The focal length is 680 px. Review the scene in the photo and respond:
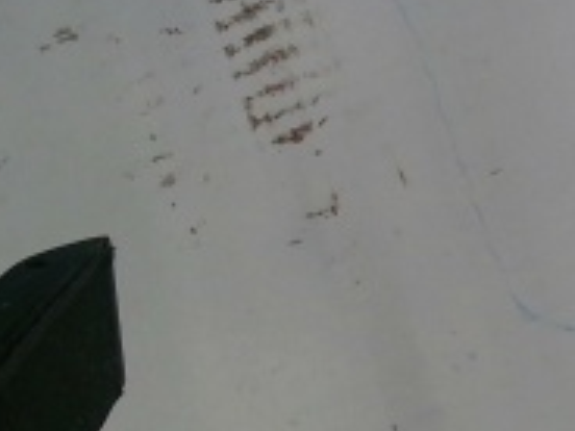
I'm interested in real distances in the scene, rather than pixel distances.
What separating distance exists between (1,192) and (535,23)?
0.765 ft

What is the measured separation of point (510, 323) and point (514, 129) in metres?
0.08

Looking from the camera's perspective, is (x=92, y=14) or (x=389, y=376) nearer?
(x=389, y=376)

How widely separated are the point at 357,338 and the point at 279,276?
0.132ft

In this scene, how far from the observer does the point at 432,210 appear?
277mm

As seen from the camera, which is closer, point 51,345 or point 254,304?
point 51,345

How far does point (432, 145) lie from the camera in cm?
28.0

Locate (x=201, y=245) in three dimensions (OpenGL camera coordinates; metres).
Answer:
(-0.034, -0.012, -0.278)

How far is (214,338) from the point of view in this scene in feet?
0.90

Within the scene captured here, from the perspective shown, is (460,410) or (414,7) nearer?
(460,410)

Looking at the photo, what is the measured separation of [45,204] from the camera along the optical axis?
0.28 metres

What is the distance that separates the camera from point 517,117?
0.919 ft

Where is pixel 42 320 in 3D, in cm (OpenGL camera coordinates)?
(-2.6, -1.1, -7.6)

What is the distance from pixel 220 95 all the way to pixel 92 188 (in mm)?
64

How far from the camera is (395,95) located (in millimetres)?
283

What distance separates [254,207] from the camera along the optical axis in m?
0.28

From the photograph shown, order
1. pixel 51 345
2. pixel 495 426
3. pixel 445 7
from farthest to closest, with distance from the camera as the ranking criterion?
pixel 445 7 → pixel 495 426 → pixel 51 345

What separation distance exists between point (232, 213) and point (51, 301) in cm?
20.1

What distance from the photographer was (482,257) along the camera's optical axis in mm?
273

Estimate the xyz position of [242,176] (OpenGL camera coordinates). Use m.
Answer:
(-0.018, 0.016, -0.281)

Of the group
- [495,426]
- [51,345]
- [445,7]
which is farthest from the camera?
[445,7]

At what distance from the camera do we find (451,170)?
0.28 m

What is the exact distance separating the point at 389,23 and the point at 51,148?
0.488ft
